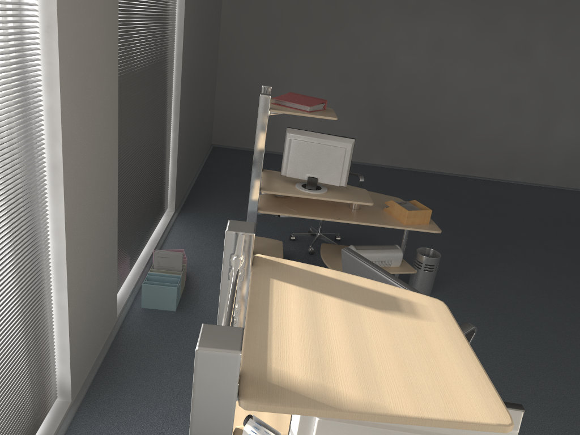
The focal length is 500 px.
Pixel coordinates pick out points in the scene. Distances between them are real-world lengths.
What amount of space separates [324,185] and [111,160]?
65.9 inches

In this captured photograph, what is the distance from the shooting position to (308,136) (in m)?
3.71

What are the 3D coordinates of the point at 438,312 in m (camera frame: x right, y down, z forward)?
(0.34, 0.22, 1.17)

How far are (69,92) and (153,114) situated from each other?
1.94 m

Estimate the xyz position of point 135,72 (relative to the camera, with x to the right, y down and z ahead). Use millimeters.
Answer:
(-1051, -982, 3408)

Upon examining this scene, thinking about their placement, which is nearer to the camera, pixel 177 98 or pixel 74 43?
pixel 74 43

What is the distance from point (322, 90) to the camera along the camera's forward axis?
25.8 feet

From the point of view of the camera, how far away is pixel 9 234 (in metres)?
1.91

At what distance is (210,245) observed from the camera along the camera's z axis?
4715 mm

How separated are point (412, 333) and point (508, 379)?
9.07ft

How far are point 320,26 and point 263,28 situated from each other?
2.81 feet

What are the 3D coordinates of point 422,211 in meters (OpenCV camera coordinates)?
(1.00, -0.05, 3.81)

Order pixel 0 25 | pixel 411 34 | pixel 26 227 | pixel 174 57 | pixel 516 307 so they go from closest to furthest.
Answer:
pixel 0 25 < pixel 26 227 < pixel 516 307 < pixel 174 57 < pixel 411 34

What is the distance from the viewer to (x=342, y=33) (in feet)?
24.8

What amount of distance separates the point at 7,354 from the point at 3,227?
1.73 ft

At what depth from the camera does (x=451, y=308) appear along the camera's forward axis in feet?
13.8

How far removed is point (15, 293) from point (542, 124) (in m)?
8.21

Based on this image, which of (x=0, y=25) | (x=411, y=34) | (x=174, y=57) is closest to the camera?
(x=0, y=25)

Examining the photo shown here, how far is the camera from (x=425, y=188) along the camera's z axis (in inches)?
293

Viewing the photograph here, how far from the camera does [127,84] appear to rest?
10.7 ft

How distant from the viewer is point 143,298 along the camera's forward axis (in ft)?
11.8

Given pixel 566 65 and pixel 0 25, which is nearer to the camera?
pixel 0 25

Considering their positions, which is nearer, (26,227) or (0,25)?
(0,25)
